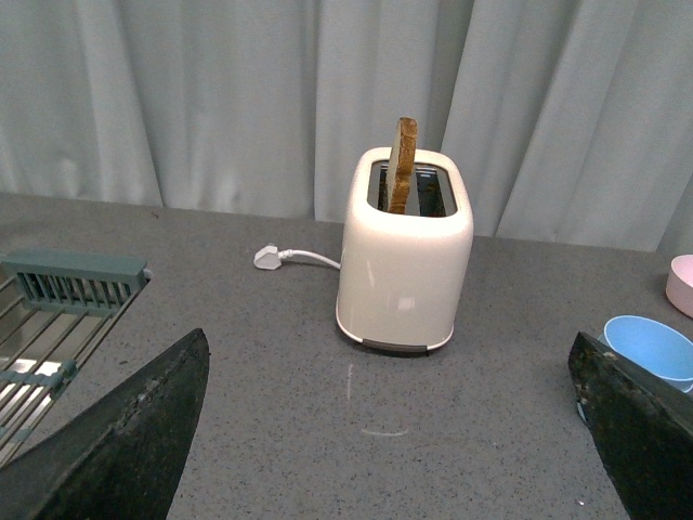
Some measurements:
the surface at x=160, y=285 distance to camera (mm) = 575
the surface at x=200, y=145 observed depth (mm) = 702
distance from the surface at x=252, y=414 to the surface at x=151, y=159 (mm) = 499
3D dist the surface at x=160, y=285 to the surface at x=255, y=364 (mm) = 202
